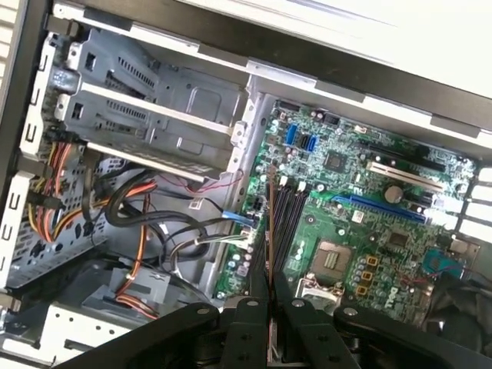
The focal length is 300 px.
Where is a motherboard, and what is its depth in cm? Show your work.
Pixel: (367, 201)
Endpoints: (246, 197), (447, 250)
Size in the image = sqrt((447 - 246)^2 + (250 - 197)^2) = 208 px
Real size: about 23.2 cm
Depth = focal length * real size / size in the image = 300 * 23.2 / 208 = 33.5 cm
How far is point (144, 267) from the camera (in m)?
0.317
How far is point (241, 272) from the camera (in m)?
0.351
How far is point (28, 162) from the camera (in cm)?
19.8
